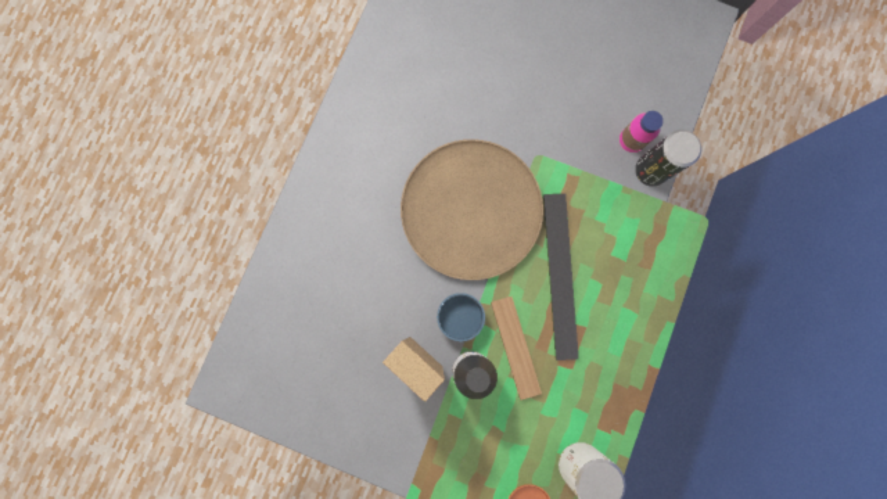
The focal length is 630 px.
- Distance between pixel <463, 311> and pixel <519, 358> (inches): 4
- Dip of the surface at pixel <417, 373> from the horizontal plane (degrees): 0
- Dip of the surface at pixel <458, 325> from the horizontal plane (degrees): 0
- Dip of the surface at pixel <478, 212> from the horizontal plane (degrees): 0
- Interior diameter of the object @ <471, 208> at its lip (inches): 8
